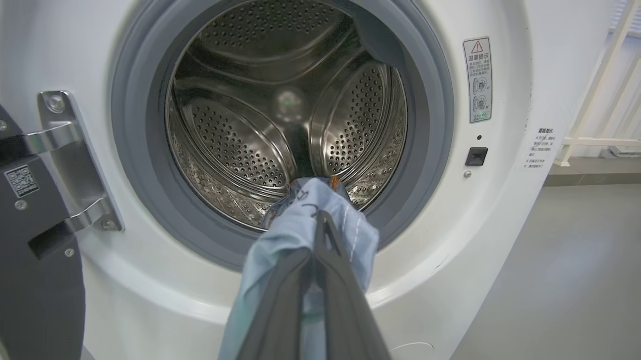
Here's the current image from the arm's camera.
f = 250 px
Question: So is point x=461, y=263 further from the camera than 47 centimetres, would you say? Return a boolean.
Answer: False

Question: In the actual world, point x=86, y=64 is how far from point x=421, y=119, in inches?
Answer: Approx. 12.1 inches.

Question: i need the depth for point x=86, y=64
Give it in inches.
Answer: Approx. 7.3 inches.

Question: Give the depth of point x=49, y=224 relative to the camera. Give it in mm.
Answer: Approx. 187 millimetres.

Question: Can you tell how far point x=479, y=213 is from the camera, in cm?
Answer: Approx. 30.4 centimetres.

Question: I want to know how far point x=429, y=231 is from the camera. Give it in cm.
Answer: Approx. 32.0 centimetres.

